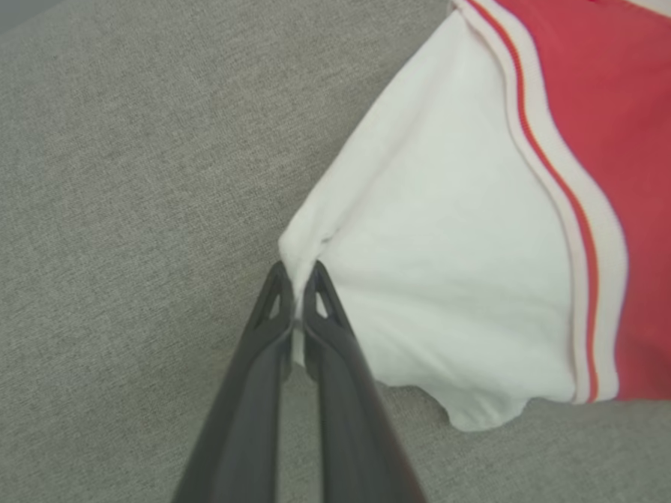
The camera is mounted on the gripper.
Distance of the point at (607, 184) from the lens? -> Roughly 0.150 m.
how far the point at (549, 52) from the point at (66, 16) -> Roughly 0.238 m.
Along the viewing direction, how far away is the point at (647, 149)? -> Roughly 0.156 m.
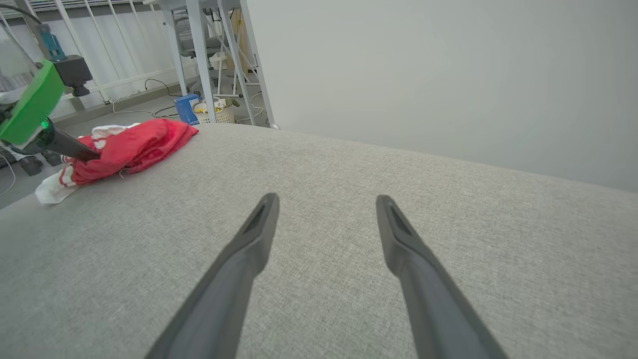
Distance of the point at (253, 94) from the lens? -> Roughly 2.255 m.
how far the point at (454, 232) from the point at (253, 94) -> Roughly 2.329 m.
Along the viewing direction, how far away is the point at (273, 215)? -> Roughly 0.098 m.
